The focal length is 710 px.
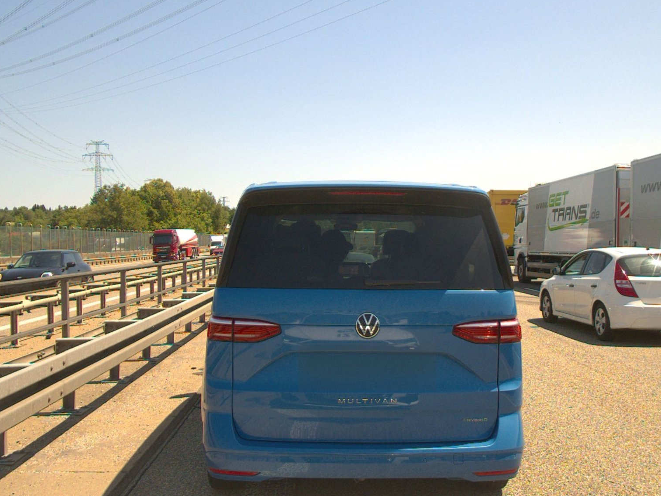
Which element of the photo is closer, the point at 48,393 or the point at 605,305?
the point at 48,393

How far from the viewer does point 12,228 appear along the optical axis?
54594 millimetres

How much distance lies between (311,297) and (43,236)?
61.7 metres

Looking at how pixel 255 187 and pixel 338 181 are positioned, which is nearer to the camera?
pixel 255 187

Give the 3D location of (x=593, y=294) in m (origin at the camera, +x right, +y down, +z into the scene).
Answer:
(4.48, 0.76, 12.01)

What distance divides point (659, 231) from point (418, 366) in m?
15.4

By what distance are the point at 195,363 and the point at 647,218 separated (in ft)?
44.3

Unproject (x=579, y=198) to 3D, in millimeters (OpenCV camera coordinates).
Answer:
(7913, -1499, 22411)

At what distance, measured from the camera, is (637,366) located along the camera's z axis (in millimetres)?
8931

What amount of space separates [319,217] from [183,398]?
3465 mm

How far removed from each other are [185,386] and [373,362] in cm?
383

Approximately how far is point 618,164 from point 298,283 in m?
18.0

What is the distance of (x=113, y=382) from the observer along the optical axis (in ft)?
23.8

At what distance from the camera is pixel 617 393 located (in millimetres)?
7364

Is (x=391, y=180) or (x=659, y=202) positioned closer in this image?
(x=391, y=180)

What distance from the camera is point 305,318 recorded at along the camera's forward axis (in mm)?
3761

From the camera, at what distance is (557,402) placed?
6.98 m

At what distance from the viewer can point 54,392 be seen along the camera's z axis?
183 inches

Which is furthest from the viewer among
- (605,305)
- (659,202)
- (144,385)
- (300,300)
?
(659,202)

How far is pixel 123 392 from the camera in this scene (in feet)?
22.7

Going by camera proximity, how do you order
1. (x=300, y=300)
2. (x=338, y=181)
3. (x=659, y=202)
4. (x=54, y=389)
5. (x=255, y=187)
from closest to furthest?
(x=300, y=300) → (x=255, y=187) → (x=338, y=181) → (x=54, y=389) → (x=659, y=202)

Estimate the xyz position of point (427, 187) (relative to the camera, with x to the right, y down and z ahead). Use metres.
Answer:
(0.52, -0.31, 3.78)

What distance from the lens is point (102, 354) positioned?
5.86 metres
